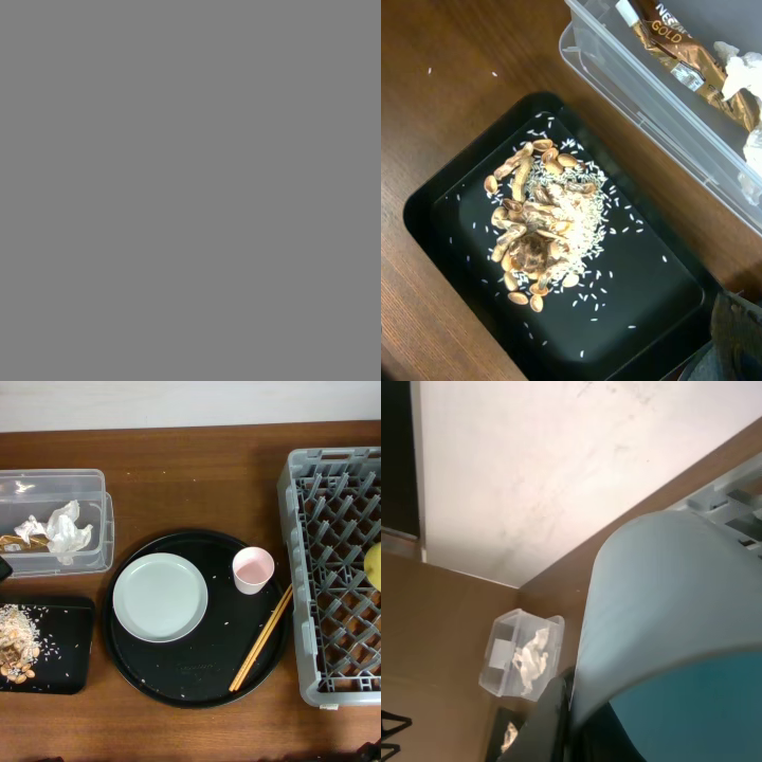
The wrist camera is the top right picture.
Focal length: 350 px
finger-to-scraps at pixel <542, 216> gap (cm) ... 25.2
